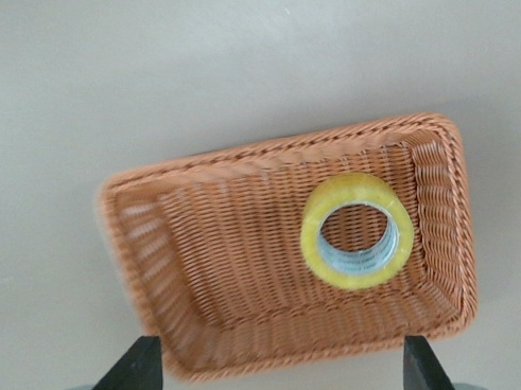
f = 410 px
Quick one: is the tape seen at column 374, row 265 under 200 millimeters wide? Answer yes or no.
Yes
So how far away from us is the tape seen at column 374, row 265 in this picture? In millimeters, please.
423
